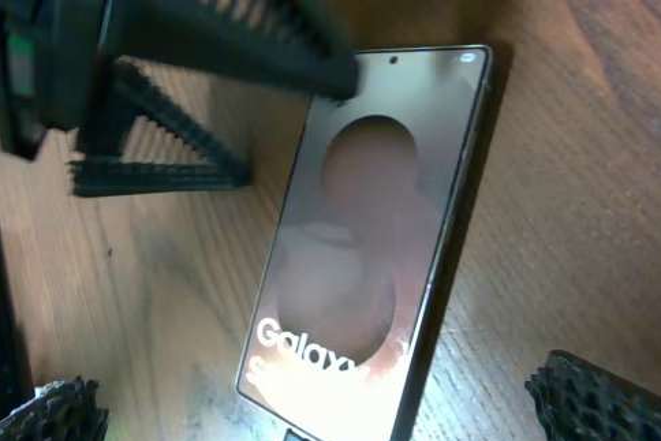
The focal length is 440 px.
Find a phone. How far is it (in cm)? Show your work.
Pixel: (388, 141)
Edges: (313, 439), (420, 49)
Span in the image = √((420 - 313)² + (439 - 49)²) = 404 px
True span ≈ 16.0 cm
Distance = focal length · true span / span in the image = 440 · 16.0 / 404 = 17.4 cm
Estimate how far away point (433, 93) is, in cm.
16.5
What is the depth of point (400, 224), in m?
0.17
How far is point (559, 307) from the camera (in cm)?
14.3
